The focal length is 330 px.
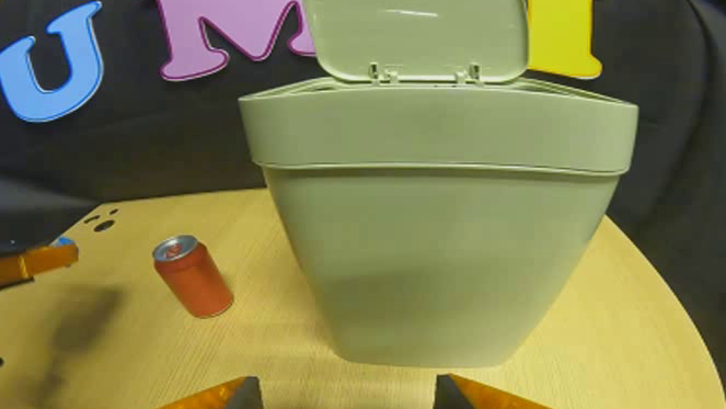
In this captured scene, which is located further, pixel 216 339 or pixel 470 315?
pixel 216 339

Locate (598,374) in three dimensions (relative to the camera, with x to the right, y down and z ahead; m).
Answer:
(0.255, 0.175, 0.228)

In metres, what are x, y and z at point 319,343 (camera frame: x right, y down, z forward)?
(-0.045, 0.160, 0.312)

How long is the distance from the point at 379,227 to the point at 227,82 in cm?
46.8

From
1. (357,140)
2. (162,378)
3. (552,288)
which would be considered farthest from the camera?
(162,378)

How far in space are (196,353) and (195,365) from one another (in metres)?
0.019

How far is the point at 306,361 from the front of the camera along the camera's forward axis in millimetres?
290

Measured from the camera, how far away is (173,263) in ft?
0.975

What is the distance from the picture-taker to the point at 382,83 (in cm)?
31.6

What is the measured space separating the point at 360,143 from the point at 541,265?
0.139m

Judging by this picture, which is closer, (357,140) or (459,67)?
(357,140)

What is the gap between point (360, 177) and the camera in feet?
0.546

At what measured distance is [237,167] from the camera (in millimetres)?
645

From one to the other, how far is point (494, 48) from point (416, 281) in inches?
10.68

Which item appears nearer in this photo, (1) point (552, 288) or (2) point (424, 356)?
(1) point (552, 288)

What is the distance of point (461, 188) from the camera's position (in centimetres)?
16.4

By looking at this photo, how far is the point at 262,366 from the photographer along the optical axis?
0.283 m

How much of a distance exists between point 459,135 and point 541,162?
4.6 centimetres

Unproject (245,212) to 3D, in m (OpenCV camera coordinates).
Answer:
(-0.218, 0.010, 0.598)

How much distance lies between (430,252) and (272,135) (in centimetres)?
11.5

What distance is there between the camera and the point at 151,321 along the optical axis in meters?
0.341

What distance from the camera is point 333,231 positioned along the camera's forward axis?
0.191 metres

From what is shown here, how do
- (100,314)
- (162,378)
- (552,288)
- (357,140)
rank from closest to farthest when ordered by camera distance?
(357,140) → (552,288) → (162,378) → (100,314)
